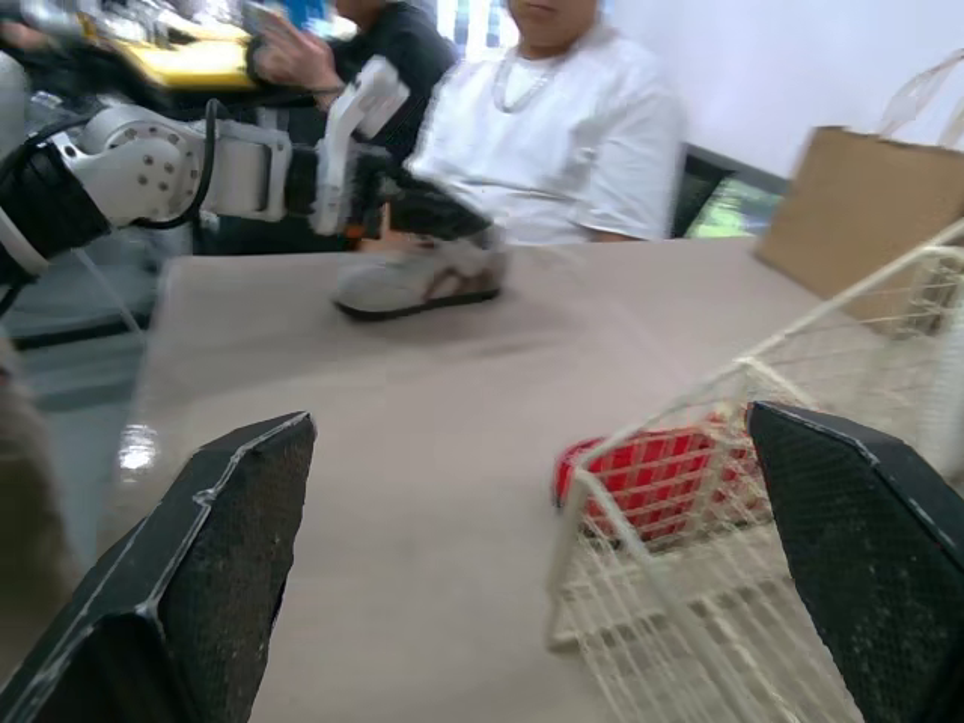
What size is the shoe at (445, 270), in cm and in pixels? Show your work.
Physical size ≈ 14.6 cm
Opposite edges: (335, 292), (506, 259)
Apparent size = √((506 - 335)² + (292 - 259)²) = 174 px
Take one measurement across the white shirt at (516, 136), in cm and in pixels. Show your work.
Physical size ≈ 42.6 cm
Opposite edges: (419, 141), (681, 129)
Apparent size = √((681 - 419)² + (141 - 129)²) = 262 px
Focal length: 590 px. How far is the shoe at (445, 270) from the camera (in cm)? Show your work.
Distance from the camera = focal length · physical size / apparent size = 590 · 14.6 / 174 = 49.5 cm
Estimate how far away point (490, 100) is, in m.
0.921
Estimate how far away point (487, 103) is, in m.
0.924
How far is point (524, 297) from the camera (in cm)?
54.4
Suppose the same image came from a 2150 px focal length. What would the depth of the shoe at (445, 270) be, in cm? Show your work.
Distance from the camera = focal length · physical size / apparent size = 2150 · 14.6 / 174 = 180.4 cm
